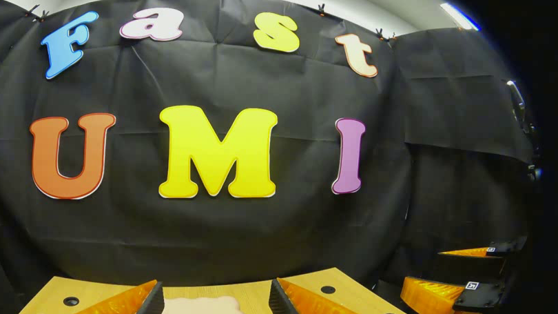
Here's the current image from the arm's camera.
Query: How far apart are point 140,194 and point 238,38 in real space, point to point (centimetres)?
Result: roughly 62.2 centimetres
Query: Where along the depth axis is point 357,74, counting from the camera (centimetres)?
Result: roughly 79.2 centimetres
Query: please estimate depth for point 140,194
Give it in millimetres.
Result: roughly 481 millimetres
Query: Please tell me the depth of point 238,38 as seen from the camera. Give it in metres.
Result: roughly 0.610 metres
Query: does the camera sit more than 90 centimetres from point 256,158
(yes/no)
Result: no
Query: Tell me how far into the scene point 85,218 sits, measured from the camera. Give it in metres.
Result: roughly 0.405 metres
